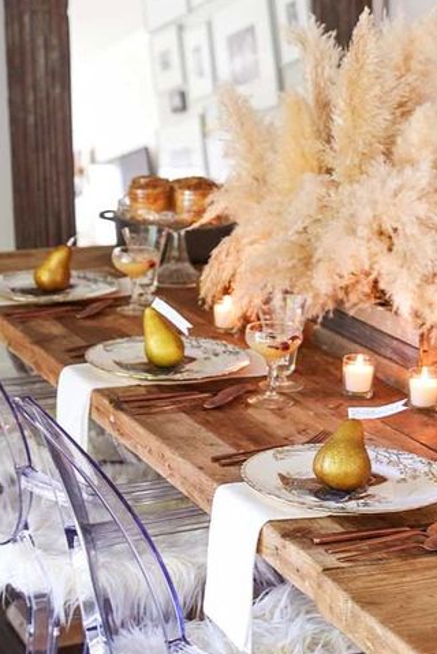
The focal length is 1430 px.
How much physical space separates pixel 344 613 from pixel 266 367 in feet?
3.40

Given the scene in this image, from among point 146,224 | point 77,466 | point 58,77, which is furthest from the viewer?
point 58,77

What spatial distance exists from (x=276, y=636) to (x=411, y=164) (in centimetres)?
89

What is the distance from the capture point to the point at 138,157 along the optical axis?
4.94 meters

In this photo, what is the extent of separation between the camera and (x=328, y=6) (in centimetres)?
508

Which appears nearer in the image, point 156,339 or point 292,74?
point 156,339

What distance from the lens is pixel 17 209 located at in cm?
474

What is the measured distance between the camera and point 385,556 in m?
1.83

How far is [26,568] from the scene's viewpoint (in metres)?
2.49

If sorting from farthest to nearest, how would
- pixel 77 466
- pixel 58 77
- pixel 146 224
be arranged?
pixel 58 77 > pixel 146 224 > pixel 77 466

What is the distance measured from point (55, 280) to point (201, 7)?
197 centimetres

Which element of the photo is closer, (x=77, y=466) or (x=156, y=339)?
(x=77, y=466)

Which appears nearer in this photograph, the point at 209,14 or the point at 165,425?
the point at 165,425

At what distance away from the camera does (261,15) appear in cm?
500

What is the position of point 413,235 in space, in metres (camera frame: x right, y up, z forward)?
(0.34, 0.16, 2.49)

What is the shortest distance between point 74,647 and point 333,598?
64.1 inches

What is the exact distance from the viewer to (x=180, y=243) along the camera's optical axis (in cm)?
350

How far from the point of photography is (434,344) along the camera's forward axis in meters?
2.57

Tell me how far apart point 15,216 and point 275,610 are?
273 centimetres

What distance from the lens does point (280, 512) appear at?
1.96m

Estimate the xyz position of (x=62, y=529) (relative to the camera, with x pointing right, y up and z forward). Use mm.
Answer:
(-281, -363, 2583)

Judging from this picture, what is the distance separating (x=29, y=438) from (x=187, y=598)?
1.73ft

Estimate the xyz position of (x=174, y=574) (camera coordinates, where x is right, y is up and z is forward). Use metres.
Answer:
(-0.07, -0.41, 2.40)
